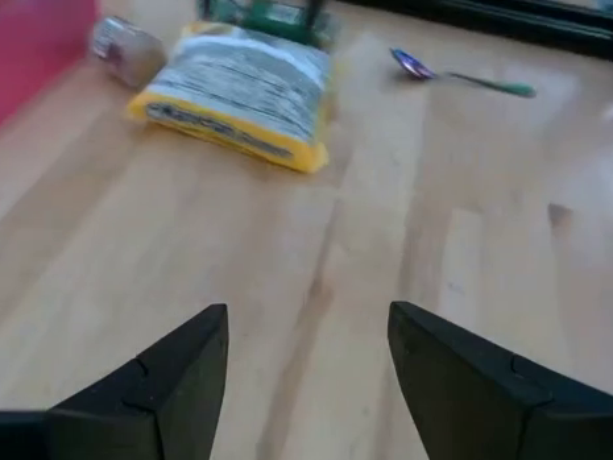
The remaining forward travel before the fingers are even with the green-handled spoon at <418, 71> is 31 cm.
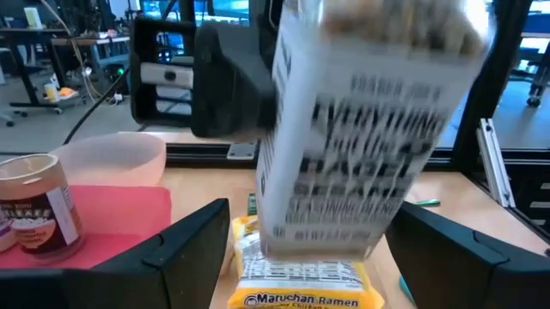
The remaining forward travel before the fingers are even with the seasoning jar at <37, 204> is 15 cm.
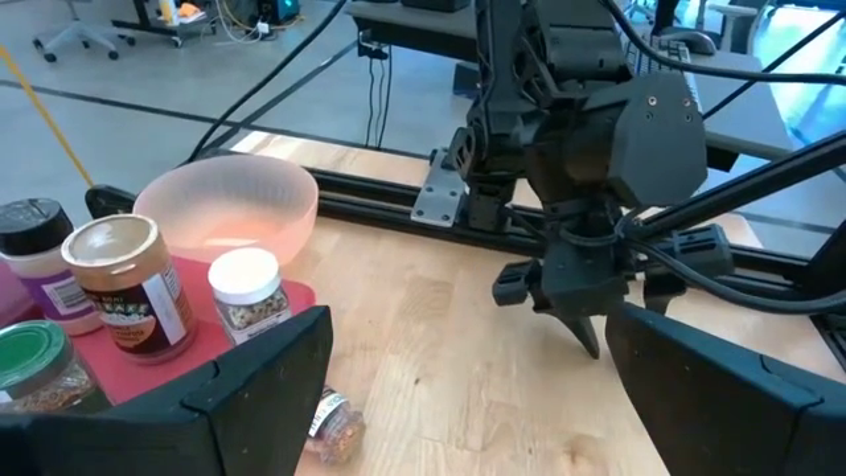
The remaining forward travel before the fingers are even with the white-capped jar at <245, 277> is 16 cm.
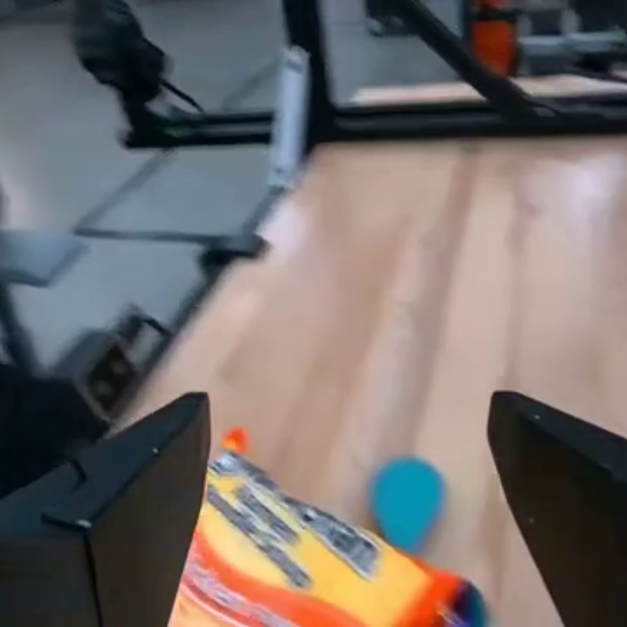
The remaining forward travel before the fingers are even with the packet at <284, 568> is 8 cm.
